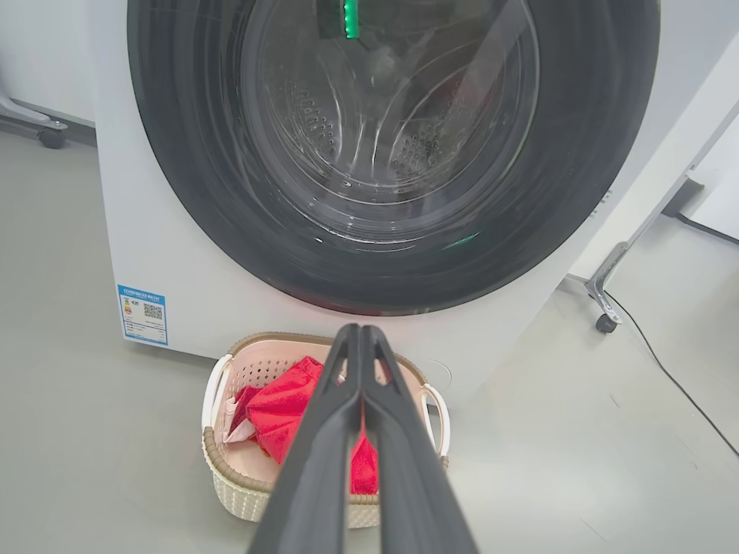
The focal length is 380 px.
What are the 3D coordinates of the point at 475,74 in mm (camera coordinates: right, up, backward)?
(98, 188, -348)

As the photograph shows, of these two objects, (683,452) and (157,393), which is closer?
(157,393)

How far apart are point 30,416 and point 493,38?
0.63 meters

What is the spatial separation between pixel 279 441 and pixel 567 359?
2.369 feet

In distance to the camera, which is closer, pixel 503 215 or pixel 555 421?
pixel 503 215

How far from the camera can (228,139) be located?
34.6 centimetres

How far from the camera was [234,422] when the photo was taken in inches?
17.13

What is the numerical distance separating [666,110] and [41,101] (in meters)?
1.10

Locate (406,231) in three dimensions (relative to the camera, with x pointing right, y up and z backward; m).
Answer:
(0.040, 0.049, -0.411)

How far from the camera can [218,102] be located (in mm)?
329

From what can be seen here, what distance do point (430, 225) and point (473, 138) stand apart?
96 millimetres

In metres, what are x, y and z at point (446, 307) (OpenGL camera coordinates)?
(0.085, -0.034, -0.423)

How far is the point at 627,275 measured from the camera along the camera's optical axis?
1434 millimetres

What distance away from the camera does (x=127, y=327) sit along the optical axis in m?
0.50

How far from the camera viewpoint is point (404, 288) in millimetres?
406

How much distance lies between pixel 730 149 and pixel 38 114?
3.49 m

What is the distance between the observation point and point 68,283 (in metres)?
0.58

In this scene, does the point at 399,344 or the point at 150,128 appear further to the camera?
the point at 399,344

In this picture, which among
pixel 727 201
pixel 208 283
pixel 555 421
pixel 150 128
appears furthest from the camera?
pixel 727 201

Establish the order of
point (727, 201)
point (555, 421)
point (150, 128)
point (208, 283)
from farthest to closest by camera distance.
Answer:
point (727, 201) > point (555, 421) > point (208, 283) > point (150, 128)

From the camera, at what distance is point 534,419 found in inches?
26.93

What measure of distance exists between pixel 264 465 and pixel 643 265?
175.0 cm

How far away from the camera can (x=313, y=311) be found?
472 millimetres
